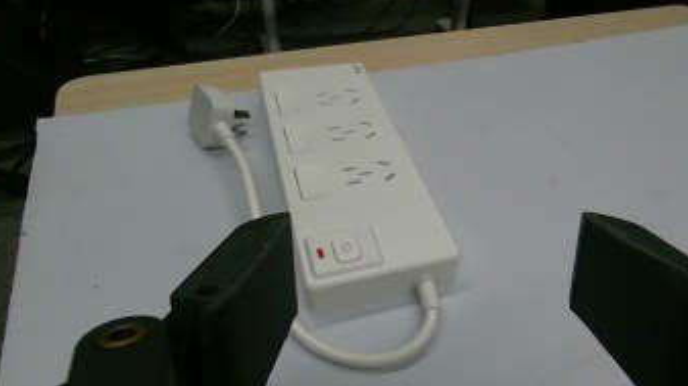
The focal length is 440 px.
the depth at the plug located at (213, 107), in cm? about 29.8 cm
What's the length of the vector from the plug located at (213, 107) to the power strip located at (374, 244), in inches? about 6.1 in
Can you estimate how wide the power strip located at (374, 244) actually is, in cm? about 8.2 cm
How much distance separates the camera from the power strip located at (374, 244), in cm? about 24.1 cm
